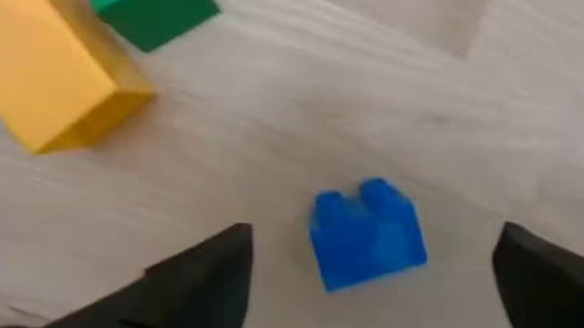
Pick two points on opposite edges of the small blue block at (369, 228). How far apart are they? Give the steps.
Real size ≈ 3.1 cm
Edges: (313, 246), (416, 215)
Apparent size = √((416 − 313)² + (246 − 215)²) = 108 px
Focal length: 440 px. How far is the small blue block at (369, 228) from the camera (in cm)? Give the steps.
Depth = focal length × real size / apparent size = 440 × 3.1 / 108 = 12.6 cm
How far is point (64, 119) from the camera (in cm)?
12.0
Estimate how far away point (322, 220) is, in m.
0.13
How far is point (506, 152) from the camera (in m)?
0.16
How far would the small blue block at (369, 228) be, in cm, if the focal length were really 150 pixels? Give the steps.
Depth = focal length × real size / apparent size = 150 × 3.1 / 108 = 4.3 cm
